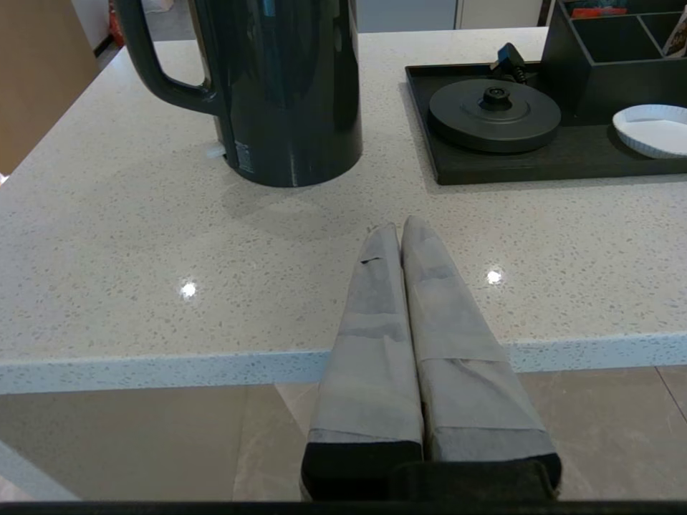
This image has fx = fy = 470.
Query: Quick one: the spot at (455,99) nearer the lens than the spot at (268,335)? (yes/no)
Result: no
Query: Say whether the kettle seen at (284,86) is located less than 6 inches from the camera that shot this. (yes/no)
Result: no
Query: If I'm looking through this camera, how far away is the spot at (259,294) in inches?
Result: 13.7
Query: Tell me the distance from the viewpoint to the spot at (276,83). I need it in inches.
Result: 14.3
